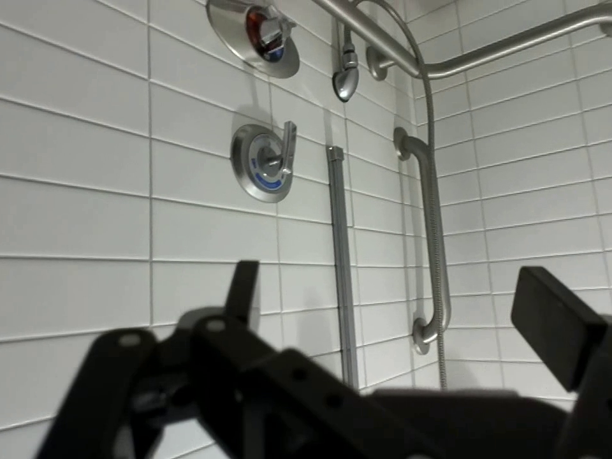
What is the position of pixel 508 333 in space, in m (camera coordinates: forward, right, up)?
(1.021, 0.441, -0.227)

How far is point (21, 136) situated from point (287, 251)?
0.397 meters

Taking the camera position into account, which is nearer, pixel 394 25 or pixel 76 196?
pixel 76 196

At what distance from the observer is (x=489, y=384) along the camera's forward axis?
40.71 inches

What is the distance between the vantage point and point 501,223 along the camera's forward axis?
1048 millimetres

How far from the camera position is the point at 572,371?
12.8cm

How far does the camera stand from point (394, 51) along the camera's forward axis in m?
1.029

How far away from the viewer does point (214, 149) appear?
2.125 feet

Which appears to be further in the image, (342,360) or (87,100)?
(342,360)

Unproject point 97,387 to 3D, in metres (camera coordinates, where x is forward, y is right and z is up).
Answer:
(0.090, -0.040, -0.030)

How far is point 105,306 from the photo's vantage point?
0.486 metres

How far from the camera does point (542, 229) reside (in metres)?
1.000

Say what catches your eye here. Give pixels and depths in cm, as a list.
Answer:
- tiled wall [28, 210]: 44.3 cm

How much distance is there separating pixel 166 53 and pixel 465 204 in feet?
2.498

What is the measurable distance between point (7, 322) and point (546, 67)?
3.622ft

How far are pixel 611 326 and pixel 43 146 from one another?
1.625 ft

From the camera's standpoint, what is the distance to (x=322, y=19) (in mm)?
932

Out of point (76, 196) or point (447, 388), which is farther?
point (447, 388)
